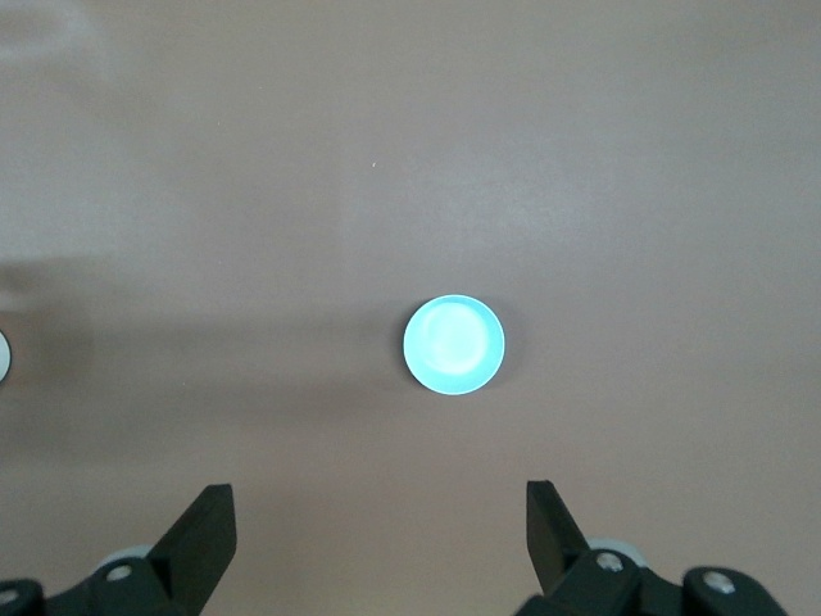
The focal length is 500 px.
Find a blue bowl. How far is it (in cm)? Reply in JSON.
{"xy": [454, 336], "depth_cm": 60.8}
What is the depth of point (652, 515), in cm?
63.9
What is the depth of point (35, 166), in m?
0.594
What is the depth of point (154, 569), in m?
0.111
